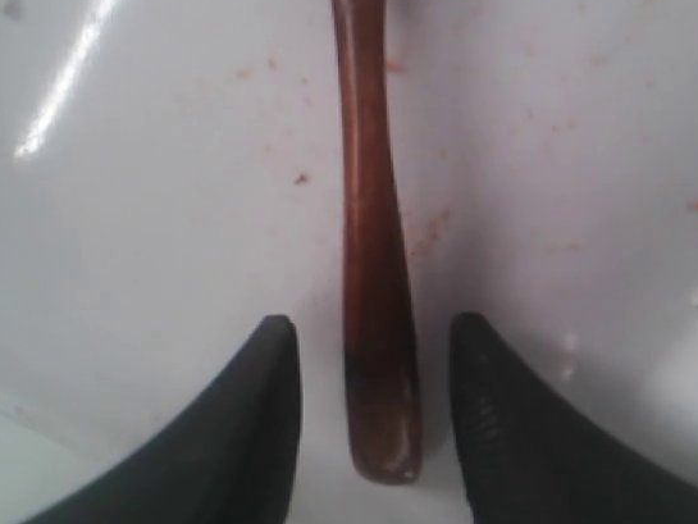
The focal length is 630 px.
(1) Does the spot at (275, 109) fall at a range of less than 0.06 m from the camera? (Y/N)
Solution: N
(2) Does the spot at (374, 315) fall at a range of less than 0.09 m from the camera? (Y/N)
Solution: N
(3) Does the spot at (482, 127) fall at a range of less than 0.3 m from the camera? (Y/N)
Solution: Y
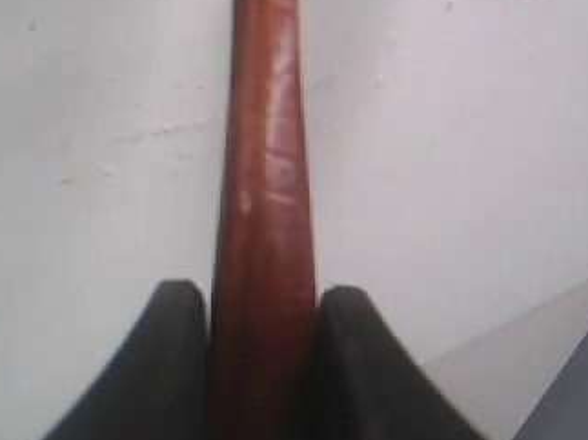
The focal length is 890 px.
(4) Does the spot at (435, 153) fall at a range of less than 0.62 m from the camera? (Y/N)
Solution: Y
(5) Does the spot at (4, 46) fall at a range of less than 0.5 m from the camera? (Y/N)
Solution: Y
(6) Does the spot at (253, 168) fall at a range of less than 0.05 m from the camera? (Y/N)
Solution: N
